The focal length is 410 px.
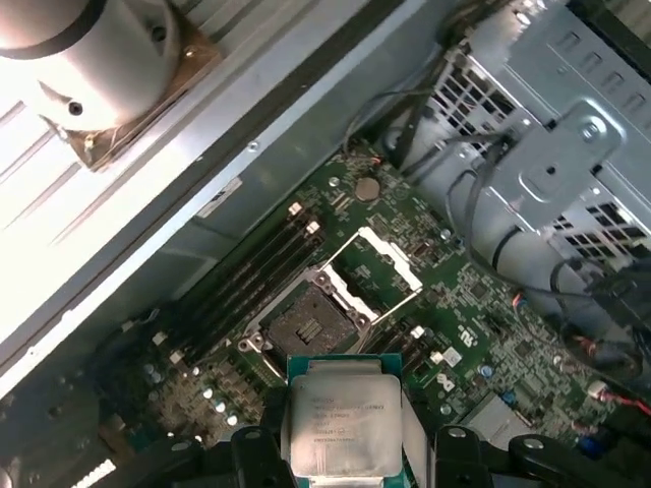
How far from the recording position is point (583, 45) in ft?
0.838

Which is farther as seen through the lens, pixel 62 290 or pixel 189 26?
pixel 189 26

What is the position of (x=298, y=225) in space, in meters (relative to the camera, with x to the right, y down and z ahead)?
(-0.019, -0.019, 0.322)

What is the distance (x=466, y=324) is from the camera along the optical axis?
0.325m

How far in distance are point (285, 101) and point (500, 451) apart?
0.161 m

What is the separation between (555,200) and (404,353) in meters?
0.155

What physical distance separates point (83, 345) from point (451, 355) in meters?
0.265

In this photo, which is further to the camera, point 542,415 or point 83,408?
point 542,415

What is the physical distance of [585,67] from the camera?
0.254 meters

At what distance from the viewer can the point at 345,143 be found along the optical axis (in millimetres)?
310

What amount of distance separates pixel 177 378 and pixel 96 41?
25.9cm

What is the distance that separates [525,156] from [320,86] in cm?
14.4

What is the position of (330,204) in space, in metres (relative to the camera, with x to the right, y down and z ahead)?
(0.006, -0.036, 0.334)

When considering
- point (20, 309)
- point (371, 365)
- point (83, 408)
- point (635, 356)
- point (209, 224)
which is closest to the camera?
point (371, 365)

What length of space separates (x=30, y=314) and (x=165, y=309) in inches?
5.88

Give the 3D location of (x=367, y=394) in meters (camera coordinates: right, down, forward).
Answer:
(0.017, 0.057, 0.156)

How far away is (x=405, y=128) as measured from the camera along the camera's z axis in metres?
0.344

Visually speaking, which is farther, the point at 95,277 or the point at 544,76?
the point at 544,76

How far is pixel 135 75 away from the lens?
1.064 ft

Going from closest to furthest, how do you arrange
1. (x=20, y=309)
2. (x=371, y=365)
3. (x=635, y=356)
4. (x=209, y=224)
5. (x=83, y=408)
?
(x=371, y=365) → (x=209, y=224) → (x=83, y=408) → (x=635, y=356) → (x=20, y=309)

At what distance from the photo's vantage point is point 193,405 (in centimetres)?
32.4

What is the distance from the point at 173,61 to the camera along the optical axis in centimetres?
34.9

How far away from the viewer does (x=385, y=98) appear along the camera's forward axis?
0.323 meters
